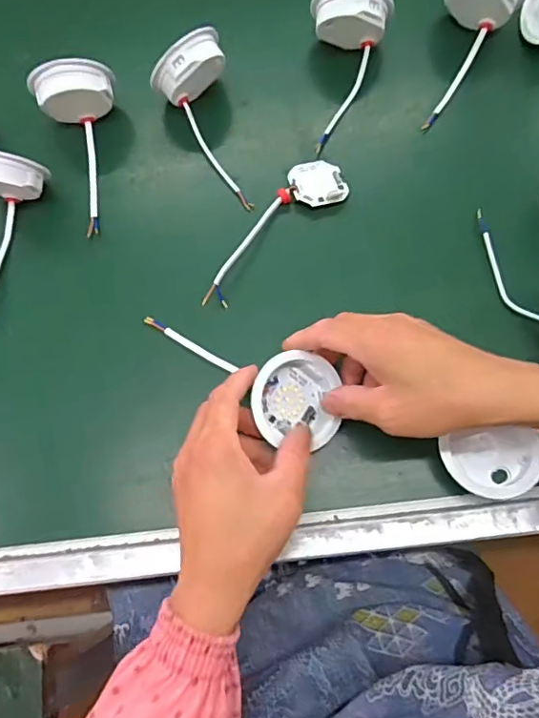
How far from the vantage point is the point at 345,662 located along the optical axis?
0.41 m

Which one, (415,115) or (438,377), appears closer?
(438,377)

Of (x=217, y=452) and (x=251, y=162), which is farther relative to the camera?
(x=251, y=162)

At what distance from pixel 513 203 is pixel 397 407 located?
9.96 inches

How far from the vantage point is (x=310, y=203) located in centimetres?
45.8

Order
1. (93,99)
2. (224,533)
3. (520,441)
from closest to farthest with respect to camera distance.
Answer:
(224,533)
(520,441)
(93,99)

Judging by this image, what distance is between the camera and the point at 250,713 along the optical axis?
15.67 inches

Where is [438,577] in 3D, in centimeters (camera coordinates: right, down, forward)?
(15.2, 19.7, 49.0)

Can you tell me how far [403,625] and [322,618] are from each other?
3.05 inches

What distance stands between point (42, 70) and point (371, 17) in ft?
0.93

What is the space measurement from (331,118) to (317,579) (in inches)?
16.63

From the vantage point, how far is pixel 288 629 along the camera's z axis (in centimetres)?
47.8

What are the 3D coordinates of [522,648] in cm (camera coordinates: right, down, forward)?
(20.7, 23.7, 44.5)

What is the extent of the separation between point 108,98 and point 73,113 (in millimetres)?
34

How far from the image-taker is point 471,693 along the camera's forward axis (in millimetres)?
288

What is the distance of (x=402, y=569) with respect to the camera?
50.3 centimetres

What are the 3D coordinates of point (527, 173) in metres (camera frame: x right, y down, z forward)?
(0.225, -0.162, 0.469)

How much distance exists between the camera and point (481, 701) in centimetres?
28.0

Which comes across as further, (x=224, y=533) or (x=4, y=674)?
(x=4, y=674)

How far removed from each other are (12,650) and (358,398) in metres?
0.32

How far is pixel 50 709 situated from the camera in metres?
0.40

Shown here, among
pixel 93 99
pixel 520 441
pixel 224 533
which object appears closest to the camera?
pixel 224 533

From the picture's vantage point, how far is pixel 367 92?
50.0cm
